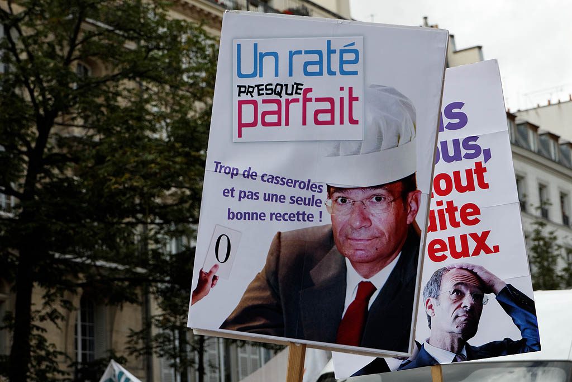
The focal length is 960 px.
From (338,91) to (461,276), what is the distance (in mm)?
2048

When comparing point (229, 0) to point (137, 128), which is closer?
point (137, 128)

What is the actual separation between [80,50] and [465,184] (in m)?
12.4

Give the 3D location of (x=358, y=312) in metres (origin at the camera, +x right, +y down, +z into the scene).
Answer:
(0.34, 0.57, 4.53)

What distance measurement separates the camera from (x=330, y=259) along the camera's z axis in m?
4.60

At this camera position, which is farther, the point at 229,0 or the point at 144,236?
the point at 229,0

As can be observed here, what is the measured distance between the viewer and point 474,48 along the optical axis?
167ft

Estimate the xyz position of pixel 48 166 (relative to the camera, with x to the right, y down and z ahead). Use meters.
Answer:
(-4.27, -0.44, 17.25)

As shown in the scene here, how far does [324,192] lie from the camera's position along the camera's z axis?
4.65 m

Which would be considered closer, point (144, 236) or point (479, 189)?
point (479, 189)

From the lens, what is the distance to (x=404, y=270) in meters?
4.62

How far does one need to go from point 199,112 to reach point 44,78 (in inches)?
149

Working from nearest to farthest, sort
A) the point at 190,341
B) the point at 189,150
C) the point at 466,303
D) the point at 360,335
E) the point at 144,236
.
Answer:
the point at 360,335 → the point at 466,303 → the point at 189,150 → the point at 144,236 → the point at 190,341

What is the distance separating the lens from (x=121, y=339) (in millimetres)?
25312

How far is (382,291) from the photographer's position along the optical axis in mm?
4582

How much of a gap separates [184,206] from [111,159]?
2131mm

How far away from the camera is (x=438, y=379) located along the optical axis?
18.6ft

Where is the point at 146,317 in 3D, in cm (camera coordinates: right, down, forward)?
(-364, 329, 2503)

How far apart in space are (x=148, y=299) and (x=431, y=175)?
22.2 metres

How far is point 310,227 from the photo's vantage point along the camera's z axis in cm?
462

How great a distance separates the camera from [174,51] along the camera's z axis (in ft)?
57.1

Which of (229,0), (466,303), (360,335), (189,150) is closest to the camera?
(360,335)

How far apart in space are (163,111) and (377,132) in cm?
1335
